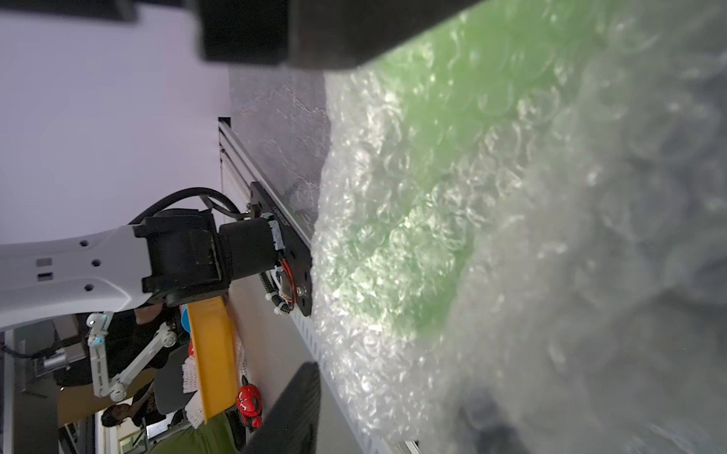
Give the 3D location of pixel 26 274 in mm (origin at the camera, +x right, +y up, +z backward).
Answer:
(-249, -31, -259)

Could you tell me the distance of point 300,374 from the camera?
0.297 feet

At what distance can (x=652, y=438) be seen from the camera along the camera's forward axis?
0.371 ft

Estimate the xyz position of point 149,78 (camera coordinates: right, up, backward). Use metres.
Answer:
(-0.332, 0.218, -0.509)

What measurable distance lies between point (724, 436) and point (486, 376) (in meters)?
0.07

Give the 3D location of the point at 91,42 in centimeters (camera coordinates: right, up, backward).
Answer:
(-38.0, 24.2, -45.8)

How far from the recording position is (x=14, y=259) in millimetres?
257

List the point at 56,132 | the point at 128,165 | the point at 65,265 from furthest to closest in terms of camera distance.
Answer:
the point at 128,165 → the point at 56,132 → the point at 65,265

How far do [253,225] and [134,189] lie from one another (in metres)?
0.36

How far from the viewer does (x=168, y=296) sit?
1.052 feet

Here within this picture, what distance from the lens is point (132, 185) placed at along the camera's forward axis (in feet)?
1.94

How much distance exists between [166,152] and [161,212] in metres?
0.31

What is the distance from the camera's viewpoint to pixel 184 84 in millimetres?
533

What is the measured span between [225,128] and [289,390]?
1.829 ft

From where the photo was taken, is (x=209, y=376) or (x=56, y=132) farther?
(x=209, y=376)

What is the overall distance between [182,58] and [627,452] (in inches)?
25.09

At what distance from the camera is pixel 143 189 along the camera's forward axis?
1.983 feet

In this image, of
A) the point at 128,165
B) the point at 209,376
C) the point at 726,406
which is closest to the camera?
the point at 726,406

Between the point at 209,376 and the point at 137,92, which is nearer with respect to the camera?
the point at 137,92

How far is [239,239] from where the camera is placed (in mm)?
370

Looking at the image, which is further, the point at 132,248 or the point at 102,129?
the point at 102,129

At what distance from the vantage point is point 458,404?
8.1 cm
